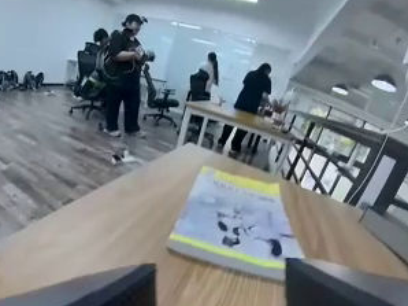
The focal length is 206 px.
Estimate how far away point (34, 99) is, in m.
3.005
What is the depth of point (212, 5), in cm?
456.6
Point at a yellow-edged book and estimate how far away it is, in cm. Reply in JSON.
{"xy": [236, 217], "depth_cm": 33.0}
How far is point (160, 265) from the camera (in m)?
0.222
